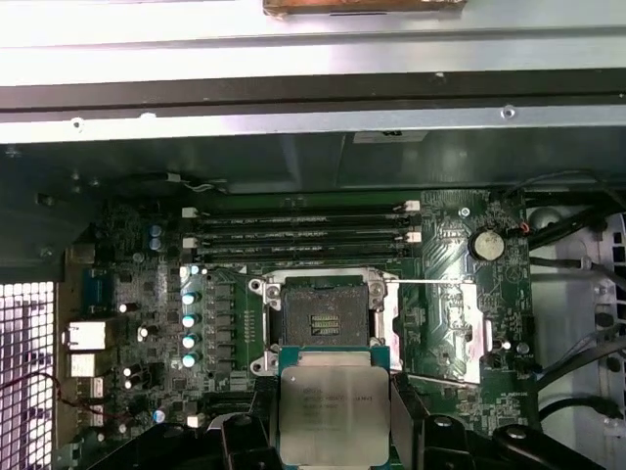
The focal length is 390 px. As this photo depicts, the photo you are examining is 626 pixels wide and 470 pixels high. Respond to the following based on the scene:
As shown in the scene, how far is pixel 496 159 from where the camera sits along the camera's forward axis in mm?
201

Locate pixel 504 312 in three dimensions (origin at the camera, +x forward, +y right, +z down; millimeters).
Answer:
(265, 133, 51)

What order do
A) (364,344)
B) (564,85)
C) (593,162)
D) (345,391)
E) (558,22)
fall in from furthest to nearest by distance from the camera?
(558,22) → (364,344) → (593,162) → (345,391) → (564,85)

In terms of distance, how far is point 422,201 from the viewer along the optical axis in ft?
0.887

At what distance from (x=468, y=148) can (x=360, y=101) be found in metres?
0.081

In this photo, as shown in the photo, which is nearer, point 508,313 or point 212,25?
point 508,313

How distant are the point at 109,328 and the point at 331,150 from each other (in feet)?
0.592

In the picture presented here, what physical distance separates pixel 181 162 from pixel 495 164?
0.553 feet

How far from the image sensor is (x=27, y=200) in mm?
175

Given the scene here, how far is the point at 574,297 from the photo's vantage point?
0.914ft

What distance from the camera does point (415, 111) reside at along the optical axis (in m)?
0.122

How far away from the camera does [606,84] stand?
121 millimetres

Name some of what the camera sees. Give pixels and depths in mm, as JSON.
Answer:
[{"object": "socket", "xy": [324, 315], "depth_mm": 262}, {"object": "raised chip", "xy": [334, 414], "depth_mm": 150}, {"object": "cpu cover", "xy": [472, 338], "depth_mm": 222}]

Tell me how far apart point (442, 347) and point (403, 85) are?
196 millimetres

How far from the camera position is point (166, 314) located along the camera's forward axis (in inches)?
10.47

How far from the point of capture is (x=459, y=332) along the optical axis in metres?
0.264

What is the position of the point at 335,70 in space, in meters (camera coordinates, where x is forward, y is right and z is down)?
(0.295, 0.018, -0.128)

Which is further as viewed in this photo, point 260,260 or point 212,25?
point 212,25
